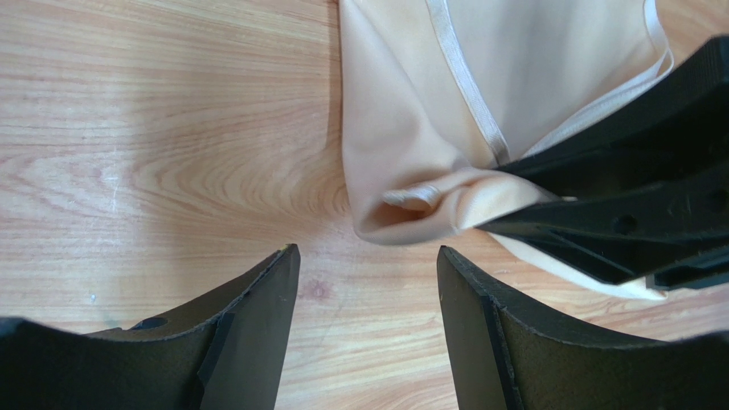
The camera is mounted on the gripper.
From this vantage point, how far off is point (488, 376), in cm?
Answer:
The camera is 8.5 centimetres from point (488, 376).
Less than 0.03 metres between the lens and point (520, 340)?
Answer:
No
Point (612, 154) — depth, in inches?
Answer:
6.5 inches or so.
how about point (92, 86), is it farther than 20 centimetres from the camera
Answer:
No
